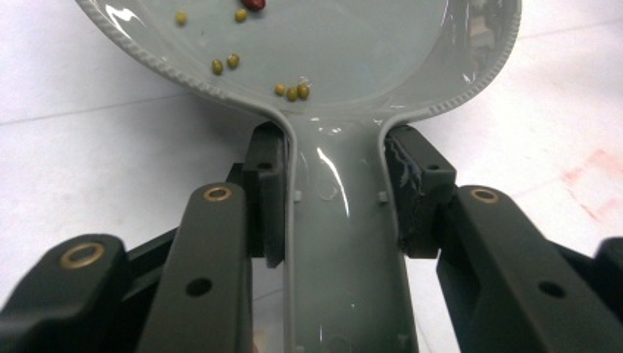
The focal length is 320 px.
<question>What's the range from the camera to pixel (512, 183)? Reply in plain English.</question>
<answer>The estimated depth of pixel (512, 183) from the camera is 15.9cm.</answer>
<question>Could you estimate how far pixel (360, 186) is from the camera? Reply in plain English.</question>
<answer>Pixel (360, 186) lies at roughly 8.9cm from the camera.</answer>
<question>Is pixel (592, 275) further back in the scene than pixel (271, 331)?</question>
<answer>No</answer>
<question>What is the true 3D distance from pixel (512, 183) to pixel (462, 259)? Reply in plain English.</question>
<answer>Going straight from pixel (512, 183) to pixel (462, 259) covers 11.3cm.</answer>
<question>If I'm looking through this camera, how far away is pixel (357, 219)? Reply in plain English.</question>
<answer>The range from the camera to pixel (357, 219) is 8.5cm.</answer>
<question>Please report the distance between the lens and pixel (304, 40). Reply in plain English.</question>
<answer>Pixel (304, 40) sits 12.3cm from the camera.</answer>
